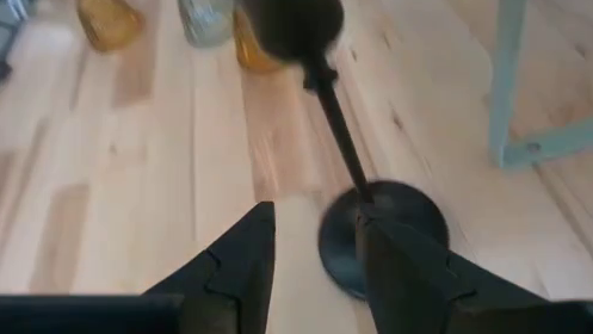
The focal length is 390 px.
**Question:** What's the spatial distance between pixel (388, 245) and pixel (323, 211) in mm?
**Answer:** Approximately 149mm

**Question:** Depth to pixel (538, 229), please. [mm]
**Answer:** Approximately 192mm

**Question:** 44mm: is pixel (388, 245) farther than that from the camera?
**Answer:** Yes

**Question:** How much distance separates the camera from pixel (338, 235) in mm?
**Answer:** Approximately 204mm

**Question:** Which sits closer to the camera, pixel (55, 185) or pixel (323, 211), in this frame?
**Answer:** Pixel (323, 211)

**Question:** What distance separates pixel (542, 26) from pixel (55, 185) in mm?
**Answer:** Approximately 382mm

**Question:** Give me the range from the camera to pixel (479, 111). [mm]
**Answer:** Approximately 237mm

